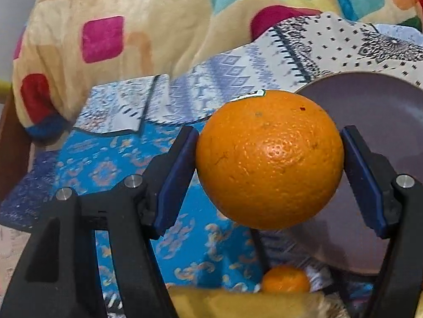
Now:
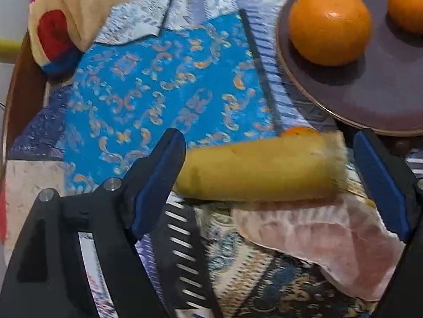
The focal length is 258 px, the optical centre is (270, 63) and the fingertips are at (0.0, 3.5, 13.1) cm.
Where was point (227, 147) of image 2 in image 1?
[209, 294]
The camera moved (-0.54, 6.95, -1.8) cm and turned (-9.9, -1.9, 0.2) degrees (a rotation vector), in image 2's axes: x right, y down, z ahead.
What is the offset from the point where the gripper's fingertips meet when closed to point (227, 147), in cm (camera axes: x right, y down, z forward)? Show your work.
Match in image 1: (209, 294)
Lens distortion: too large to triangulate
Estimated depth: about 14.1 cm
Right of the camera: about -2.4 cm
Down from the camera: about 4.8 cm
Offset = (right, down, depth) - fingertips = (-2.4, 4.8, 14.1) - (0.0, 3.5, 13.1) = (-2.4, 1.3, 1.0) cm
Between the fingers? maybe
